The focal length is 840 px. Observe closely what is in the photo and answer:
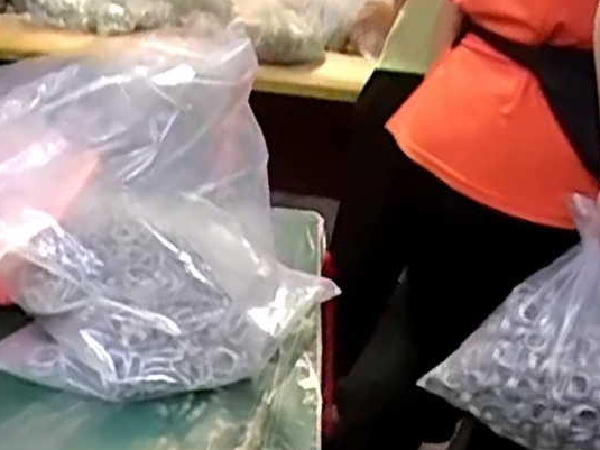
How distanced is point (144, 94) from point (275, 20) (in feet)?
3.287

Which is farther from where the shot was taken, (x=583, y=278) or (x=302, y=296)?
(x=583, y=278)

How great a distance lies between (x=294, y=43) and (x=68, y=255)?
1.023 m

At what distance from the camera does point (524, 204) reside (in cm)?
88.5

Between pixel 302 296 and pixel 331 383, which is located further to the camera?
pixel 331 383

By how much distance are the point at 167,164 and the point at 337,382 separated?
1.222 m

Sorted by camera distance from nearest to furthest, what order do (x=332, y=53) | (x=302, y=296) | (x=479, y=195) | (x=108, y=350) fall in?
(x=108, y=350)
(x=302, y=296)
(x=479, y=195)
(x=332, y=53)

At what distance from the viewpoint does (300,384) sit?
22.92 inches

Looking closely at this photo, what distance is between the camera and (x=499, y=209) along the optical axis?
904mm

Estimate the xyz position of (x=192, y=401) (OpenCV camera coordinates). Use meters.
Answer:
(-0.071, 0.117, 0.554)

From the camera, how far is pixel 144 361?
537 millimetres

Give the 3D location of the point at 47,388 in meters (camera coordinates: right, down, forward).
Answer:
(-0.166, 0.108, 0.547)

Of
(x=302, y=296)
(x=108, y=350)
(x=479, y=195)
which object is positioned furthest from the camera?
(x=479, y=195)

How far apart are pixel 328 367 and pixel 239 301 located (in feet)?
3.692

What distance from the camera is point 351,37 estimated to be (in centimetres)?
153.2

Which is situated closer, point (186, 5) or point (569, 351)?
point (569, 351)

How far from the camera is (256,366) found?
0.577 m

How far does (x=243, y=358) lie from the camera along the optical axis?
0.576m

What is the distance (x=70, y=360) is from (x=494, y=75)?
21.74 inches

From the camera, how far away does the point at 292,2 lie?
156.7 cm

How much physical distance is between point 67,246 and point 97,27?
130.9cm

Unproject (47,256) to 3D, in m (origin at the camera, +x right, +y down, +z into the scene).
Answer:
(-0.161, 0.020, 0.529)

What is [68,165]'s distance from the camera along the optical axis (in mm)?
601
